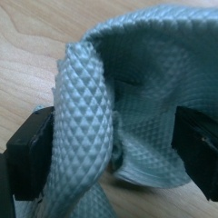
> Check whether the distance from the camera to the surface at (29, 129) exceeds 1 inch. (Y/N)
Y
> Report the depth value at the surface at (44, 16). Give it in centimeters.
13.8 centimeters
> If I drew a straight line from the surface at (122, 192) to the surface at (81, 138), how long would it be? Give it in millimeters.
64 millimeters
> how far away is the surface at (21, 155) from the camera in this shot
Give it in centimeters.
6.1 centimeters
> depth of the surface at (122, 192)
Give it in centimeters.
11.0 centimeters
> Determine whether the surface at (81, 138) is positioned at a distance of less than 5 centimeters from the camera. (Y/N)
N
